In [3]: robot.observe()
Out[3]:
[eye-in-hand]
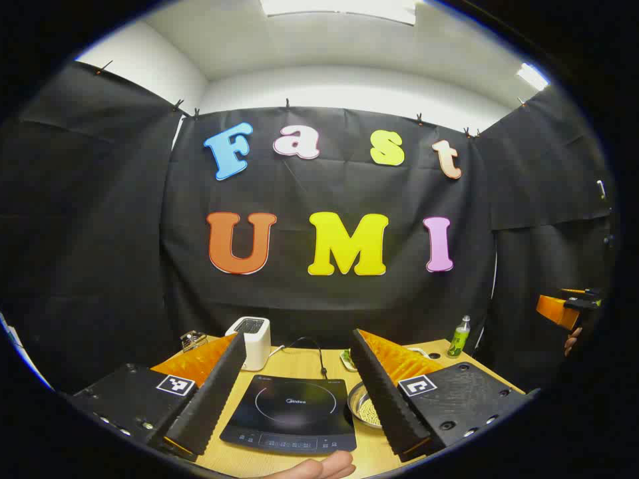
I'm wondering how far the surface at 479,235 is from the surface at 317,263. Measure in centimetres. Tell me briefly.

Looks like 90.2 cm.

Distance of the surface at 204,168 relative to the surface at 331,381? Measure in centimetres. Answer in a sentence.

They're about 113.2 cm apart.

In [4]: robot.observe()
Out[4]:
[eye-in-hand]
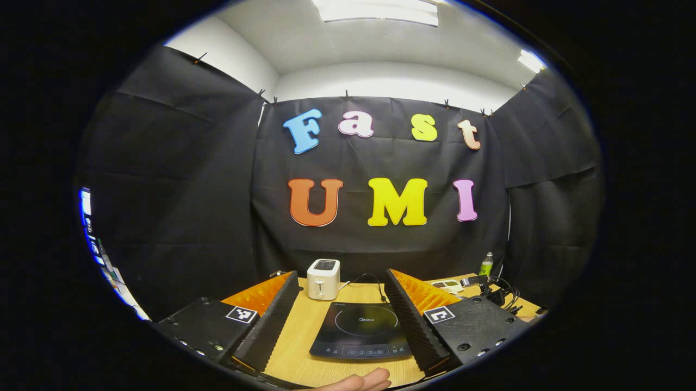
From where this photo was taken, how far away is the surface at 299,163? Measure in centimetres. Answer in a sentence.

I'd estimate 100.2 cm.

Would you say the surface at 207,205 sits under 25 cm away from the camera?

no

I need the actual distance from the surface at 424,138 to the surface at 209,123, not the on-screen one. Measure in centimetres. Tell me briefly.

127.9 cm

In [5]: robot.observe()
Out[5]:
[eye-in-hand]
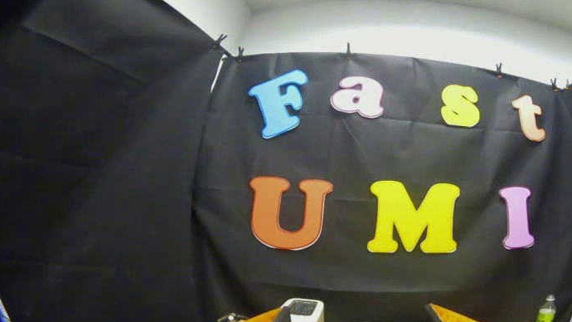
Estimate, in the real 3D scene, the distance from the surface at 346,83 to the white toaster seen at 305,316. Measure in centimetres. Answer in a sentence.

The distance is about 103.6 cm.

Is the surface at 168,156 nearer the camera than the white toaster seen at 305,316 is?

no

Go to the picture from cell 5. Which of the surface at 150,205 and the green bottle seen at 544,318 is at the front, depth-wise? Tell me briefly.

The green bottle seen at 544,318, I think.

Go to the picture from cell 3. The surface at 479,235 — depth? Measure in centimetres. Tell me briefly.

Estimated at 93.0 cm.

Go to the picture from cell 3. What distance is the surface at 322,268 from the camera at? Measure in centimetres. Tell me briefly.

Close to 89.9 cm.

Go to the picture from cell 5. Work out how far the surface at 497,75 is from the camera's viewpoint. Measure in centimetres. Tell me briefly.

Roughly 99.0 cm.

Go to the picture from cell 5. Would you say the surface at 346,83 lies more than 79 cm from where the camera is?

yes

